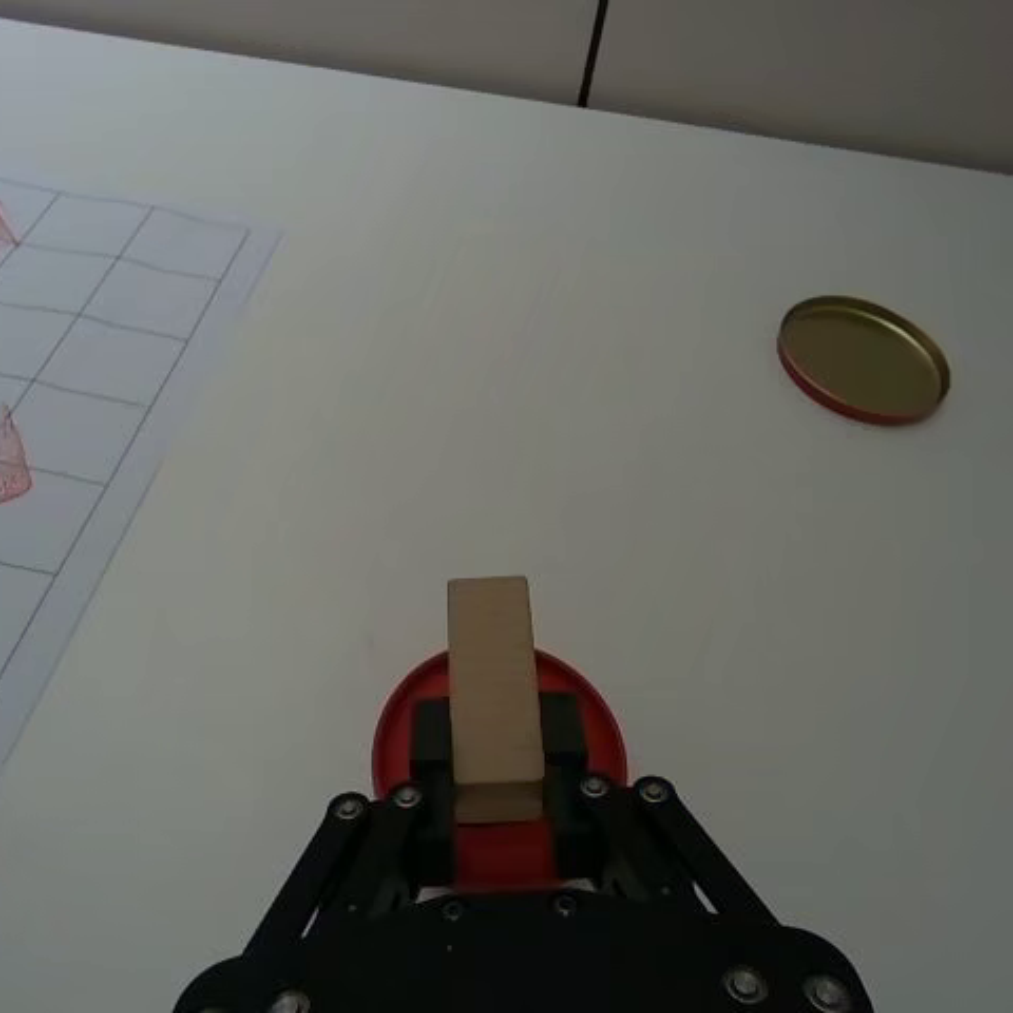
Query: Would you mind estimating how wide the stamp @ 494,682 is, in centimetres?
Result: 1.7
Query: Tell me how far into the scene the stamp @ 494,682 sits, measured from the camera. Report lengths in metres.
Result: 0.168
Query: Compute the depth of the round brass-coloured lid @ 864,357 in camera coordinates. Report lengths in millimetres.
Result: 313
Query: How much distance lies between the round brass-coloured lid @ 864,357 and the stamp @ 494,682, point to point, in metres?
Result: 0.224
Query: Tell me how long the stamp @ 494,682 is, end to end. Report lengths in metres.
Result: 0.049
